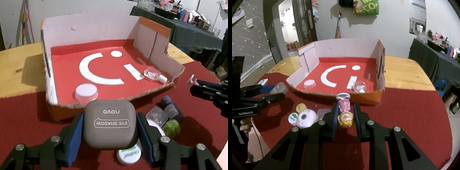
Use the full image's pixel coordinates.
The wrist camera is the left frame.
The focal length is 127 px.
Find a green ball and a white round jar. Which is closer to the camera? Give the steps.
Green ball: at (171, 127), depth ≈ 16.8 cm
White round jar: at (86, 92), depth ≈ 20.9 cm
Compare the depths: 16.8 < 20.9
Answer: green ball
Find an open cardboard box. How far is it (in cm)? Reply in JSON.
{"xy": [60, 111], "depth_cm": 16.3}
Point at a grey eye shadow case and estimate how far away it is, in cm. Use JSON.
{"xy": [109, 127], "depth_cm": 10.2}
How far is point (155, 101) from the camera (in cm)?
24.0
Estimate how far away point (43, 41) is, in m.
0.18
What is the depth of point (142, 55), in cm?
36.4
